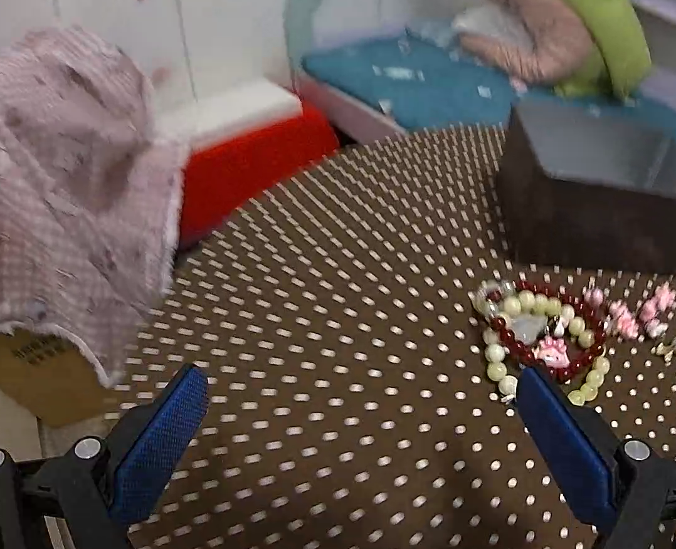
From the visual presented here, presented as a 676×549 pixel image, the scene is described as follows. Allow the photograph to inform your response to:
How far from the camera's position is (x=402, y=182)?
27.7 cm

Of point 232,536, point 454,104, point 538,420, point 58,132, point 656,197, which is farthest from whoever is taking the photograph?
point 454,104

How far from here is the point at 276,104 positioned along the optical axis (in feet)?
3.634

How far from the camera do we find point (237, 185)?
114.8cm

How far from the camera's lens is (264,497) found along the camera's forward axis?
0.466 feet

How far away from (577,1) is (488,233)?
1.230 metres

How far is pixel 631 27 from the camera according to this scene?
811mm

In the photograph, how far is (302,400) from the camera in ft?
0.569

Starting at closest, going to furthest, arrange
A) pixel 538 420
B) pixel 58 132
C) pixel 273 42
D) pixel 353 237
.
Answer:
pixel 538 420 → pixel 353 237 → pixel 58 132 → pixel 273 42

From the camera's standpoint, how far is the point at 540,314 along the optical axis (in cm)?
18.2

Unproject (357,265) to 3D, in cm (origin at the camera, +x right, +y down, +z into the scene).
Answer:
(1.1, -0.5, 22.9)

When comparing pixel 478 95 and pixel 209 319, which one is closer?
pixel 209 319

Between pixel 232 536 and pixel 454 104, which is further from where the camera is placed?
pixel 454 104

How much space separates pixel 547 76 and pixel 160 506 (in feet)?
4.489

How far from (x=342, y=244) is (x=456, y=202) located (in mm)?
89

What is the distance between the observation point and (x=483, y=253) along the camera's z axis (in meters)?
0.225

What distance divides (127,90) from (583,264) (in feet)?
3.440

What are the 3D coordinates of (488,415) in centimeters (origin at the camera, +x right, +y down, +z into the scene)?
(6.8, 6.6, 15.9)

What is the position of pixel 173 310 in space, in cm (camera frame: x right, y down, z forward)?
(-9.8, 2.2, 21.3)

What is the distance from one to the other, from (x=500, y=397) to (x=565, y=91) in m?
1.275

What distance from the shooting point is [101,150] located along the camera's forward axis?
2.319 feet

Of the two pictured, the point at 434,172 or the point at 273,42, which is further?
the point at 273,42

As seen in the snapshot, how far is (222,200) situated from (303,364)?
1.057 m
